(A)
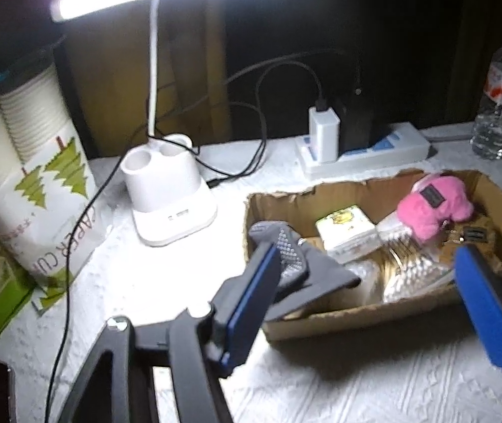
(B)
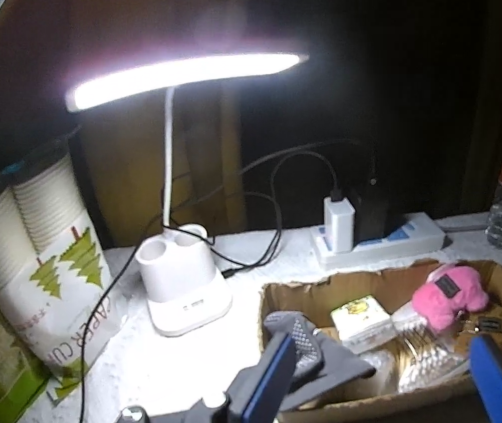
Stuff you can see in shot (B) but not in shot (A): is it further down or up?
Up.

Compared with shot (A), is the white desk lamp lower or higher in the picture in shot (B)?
Lower.

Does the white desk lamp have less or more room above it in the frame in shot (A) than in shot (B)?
Less.

